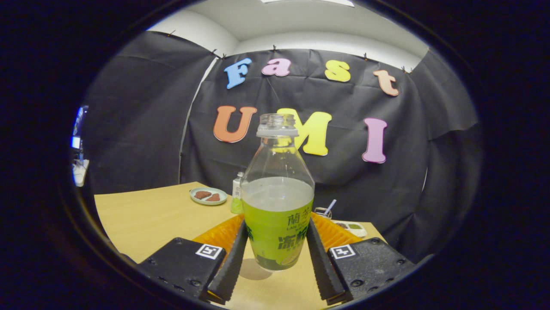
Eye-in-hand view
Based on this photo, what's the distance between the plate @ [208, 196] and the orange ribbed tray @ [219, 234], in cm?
About 69.9 centimetres
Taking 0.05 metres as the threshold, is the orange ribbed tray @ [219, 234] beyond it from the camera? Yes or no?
Yes
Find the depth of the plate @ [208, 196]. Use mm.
About 675 millimetres
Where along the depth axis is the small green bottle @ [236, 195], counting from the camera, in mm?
About 580 millimetres
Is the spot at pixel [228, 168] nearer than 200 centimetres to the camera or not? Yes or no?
Yes
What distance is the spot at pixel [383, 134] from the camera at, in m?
About 0.622 metres
